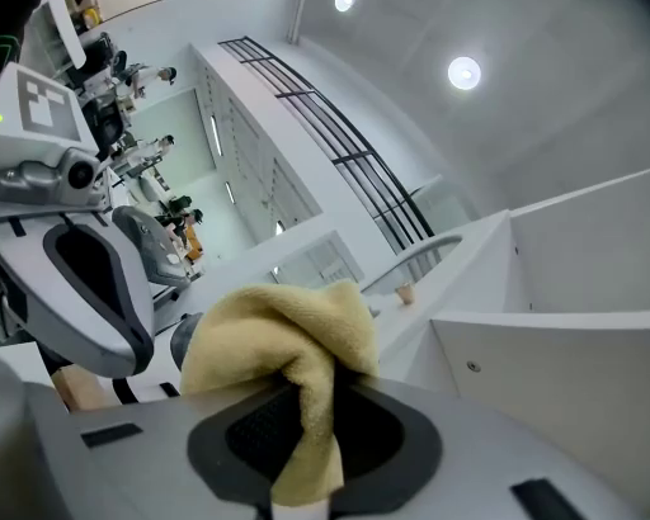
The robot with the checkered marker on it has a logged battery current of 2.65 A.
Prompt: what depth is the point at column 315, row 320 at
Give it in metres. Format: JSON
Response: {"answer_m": 0.087}

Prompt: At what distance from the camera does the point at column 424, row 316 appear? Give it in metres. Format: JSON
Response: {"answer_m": 0.174}

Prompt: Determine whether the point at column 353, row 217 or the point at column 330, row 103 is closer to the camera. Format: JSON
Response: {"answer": "point at column 353, row 217"}

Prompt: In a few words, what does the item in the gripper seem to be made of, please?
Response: Soft, fleecy fabric

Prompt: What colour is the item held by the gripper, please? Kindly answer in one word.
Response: Yellow

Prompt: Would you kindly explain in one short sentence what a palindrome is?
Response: A palindrome is a word or phrase that reads the same forwards and backwards.

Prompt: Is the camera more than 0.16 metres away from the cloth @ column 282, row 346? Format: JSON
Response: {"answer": false}

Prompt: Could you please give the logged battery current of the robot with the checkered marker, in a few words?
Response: 2.65 A

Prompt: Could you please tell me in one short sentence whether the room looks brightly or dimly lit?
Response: The room looks brightly lit, with round lights glowing on the ceiling.

